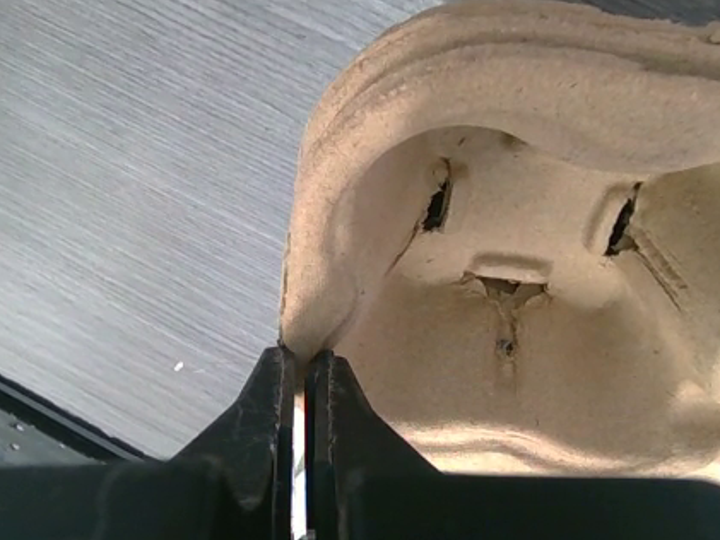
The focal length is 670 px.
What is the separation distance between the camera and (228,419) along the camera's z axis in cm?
9.8

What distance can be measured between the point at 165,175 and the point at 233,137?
3.8cm

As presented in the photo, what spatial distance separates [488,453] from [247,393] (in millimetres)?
72

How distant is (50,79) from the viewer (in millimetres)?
245

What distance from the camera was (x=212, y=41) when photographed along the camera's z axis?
217 millimetres

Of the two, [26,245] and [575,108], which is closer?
[575,108]

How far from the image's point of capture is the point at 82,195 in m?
0.28

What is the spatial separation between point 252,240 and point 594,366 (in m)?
0.14

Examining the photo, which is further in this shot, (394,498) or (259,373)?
(259,373)

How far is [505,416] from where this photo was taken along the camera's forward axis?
0.516 feet

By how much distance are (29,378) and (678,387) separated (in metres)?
0.35

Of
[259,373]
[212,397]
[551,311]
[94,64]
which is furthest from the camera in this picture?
[212,397]

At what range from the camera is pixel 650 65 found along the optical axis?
0.10 metres

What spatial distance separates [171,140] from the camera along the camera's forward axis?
245 millimetres

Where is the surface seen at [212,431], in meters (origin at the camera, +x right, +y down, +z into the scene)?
(-0.021, 0.023, 0.094)

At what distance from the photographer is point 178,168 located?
25.2 centimetres

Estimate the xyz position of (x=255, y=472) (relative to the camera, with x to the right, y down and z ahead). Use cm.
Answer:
(-1.3, 2.4, 7.9)

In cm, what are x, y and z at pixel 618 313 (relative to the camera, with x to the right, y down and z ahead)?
(6.5, 1.1, 17.3)

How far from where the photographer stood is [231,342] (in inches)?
11.98

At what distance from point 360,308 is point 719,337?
0.245 ft

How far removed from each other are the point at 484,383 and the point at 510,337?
16 mm

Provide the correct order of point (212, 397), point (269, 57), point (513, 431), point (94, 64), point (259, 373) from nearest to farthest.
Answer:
point (259, 373) → point (513, 431) → point (269, 57) → point (94, 64) → point (212, 397)
